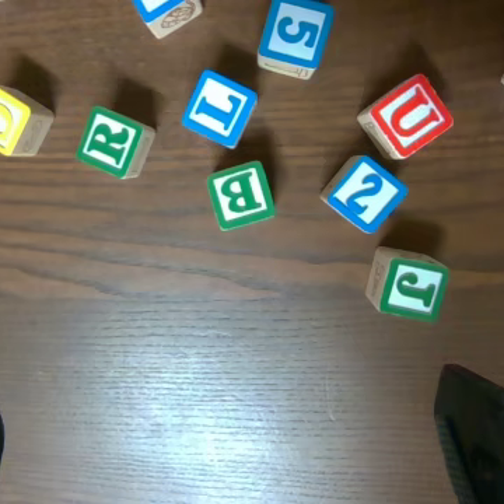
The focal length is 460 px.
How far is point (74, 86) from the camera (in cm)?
26.5
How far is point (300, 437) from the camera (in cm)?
29.2
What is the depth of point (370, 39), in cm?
24.3
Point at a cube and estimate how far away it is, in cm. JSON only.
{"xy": [408, 118], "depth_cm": 22.0}
